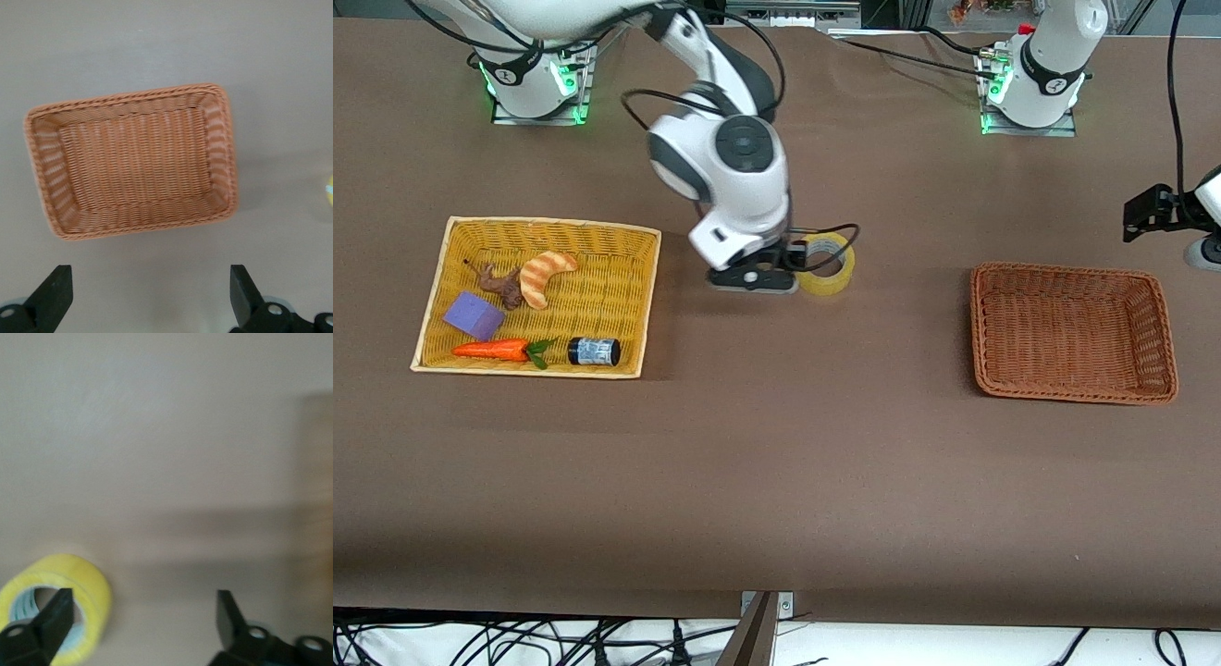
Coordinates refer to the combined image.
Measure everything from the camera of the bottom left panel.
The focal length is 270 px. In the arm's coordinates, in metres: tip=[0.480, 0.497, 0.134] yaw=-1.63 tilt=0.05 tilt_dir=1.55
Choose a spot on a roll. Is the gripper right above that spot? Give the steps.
Roll: at (93, 598)
Going straight down, the gripper lands at: (161, 538)
Gap right in the picture ≈ -0.064 m
Gap up in the picture ≈ -0.048 m
Picture right, in the arm's axes = (cos(yaw), sin(yaw)) = (cos(-1.63), sin(-1.63)) = (-0.059, -0.998)
Picture up, in the arm's axes = (-sin(yaw), cos(yaw)) = (0.998, -0.059)
Move = gap right · picture right + gap up · picture up = -0.064 · (-0.059, -0.998) + (-0.048) · (0.998, -0.059) = (-0.044, 0.067) m
Goal = tip + move = (0.480, 0.497) + (-0.044, 0.067) = (0.436, 0.564) m
Length of the move = √((-0.044)² + 0.067²) = 0.080 m
Lined up (within 0.02 m)? 0.080 ≥ 0.02, so no
